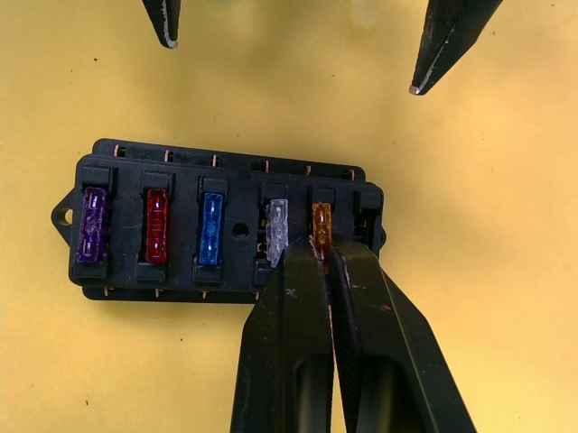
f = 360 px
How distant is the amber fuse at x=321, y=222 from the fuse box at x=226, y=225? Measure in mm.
28
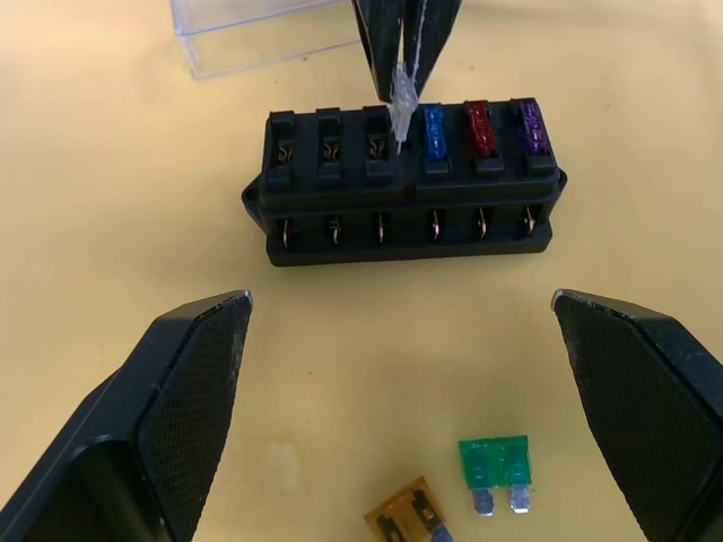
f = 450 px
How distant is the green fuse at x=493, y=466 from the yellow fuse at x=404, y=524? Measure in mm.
28
